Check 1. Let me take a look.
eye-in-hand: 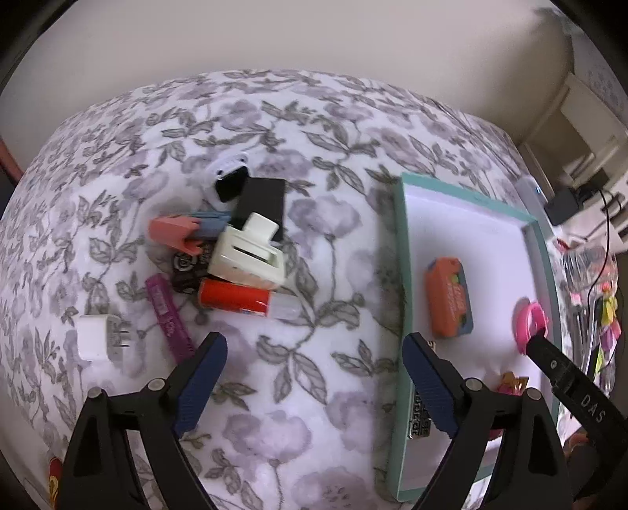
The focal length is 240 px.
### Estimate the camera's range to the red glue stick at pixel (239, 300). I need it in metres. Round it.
0.16

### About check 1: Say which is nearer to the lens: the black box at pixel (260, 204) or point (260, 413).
point (260, 413)

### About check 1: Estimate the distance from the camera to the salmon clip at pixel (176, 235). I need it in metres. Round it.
0.15

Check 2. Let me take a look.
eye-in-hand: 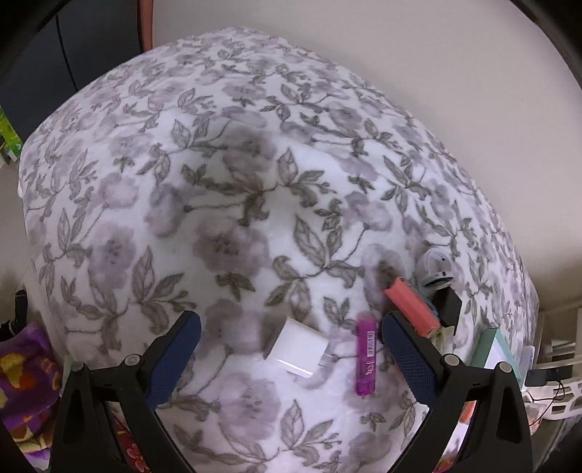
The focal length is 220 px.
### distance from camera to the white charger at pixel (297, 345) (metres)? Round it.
0.17

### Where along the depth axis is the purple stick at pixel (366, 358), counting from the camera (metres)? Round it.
0.19

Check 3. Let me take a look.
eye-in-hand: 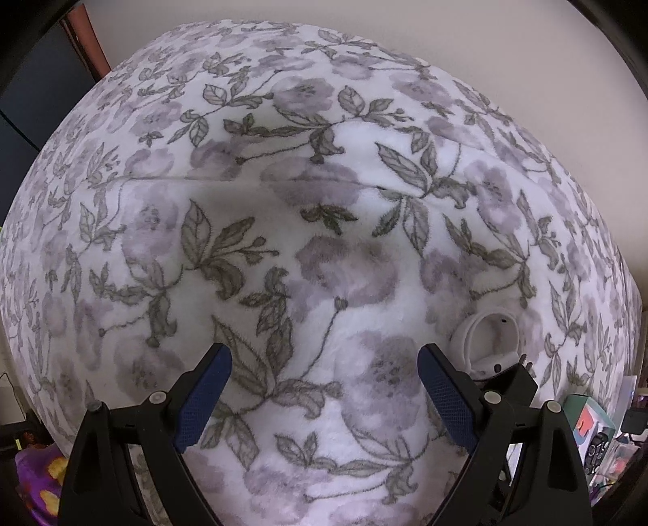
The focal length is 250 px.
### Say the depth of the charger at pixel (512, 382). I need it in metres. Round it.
0.12

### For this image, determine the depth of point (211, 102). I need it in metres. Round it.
0.19

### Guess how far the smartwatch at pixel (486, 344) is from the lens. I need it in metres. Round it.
0.15

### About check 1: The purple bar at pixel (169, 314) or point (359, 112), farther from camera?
point (359, 112)

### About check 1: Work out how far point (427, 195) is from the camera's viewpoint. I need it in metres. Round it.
0.23

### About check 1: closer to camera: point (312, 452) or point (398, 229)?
point (312, 452)

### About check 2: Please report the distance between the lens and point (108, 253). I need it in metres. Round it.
0.17

